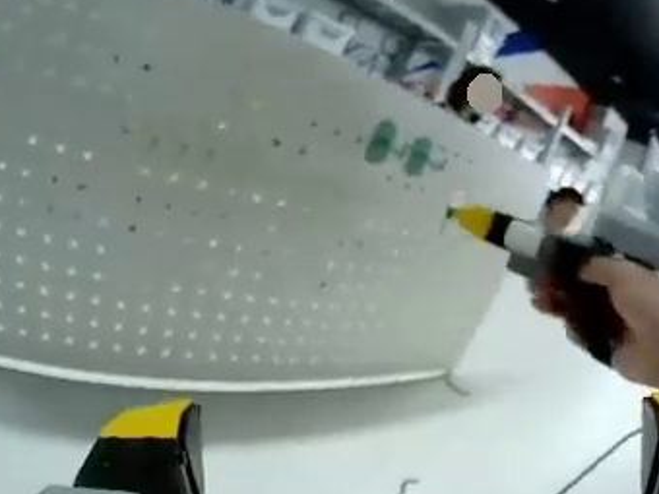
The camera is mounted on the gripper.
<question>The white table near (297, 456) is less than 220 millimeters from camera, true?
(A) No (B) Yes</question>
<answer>(A)</answer>
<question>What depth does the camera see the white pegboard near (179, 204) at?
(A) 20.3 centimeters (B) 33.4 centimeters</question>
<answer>(B)</answer>
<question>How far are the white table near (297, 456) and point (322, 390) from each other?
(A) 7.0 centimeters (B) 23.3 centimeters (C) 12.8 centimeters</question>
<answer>(C)</answer>
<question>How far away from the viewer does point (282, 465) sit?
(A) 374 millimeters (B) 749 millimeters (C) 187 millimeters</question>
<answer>(A)</answer>
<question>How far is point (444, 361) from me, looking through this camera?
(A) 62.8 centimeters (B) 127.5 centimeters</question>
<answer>(A)</answer>
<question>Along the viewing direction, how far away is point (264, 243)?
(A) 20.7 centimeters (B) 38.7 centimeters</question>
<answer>(B)</answer>
